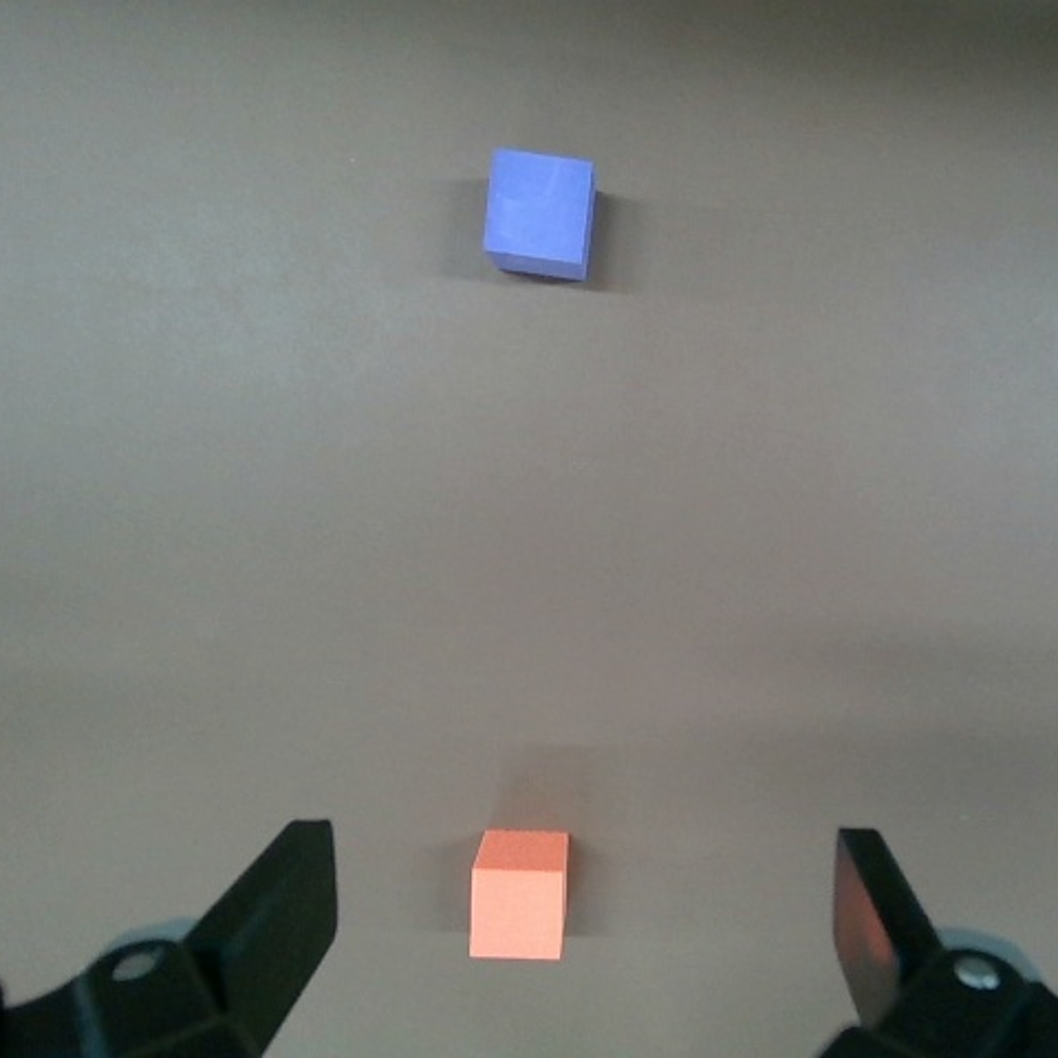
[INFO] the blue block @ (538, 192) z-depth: 50.5 cm.
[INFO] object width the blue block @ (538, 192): 6.1 cm.
